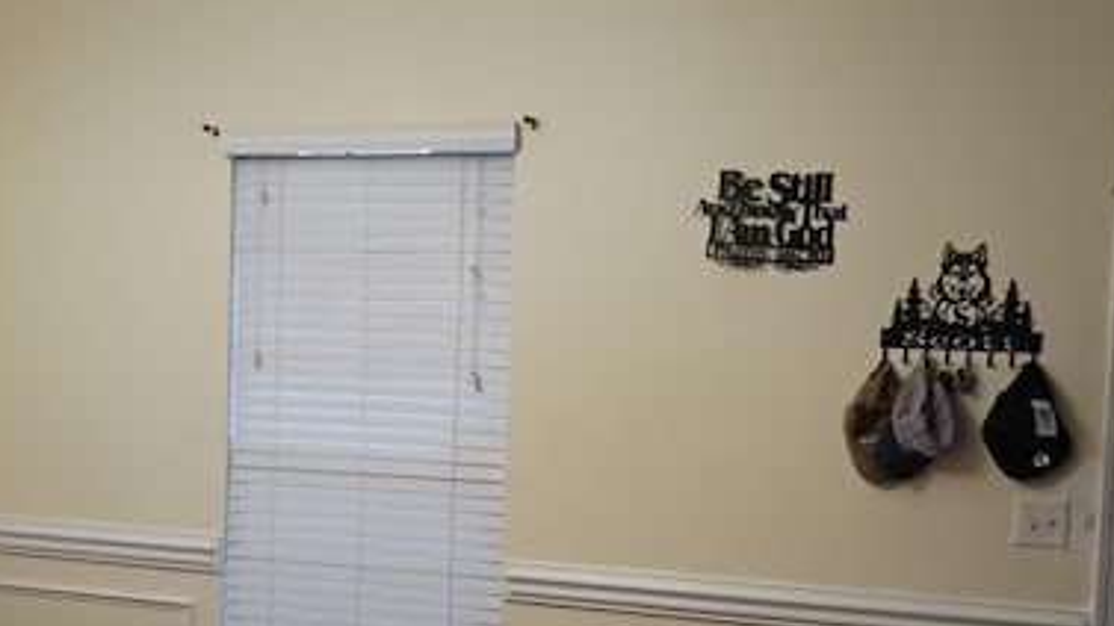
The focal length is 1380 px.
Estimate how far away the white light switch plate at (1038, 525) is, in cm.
328.1
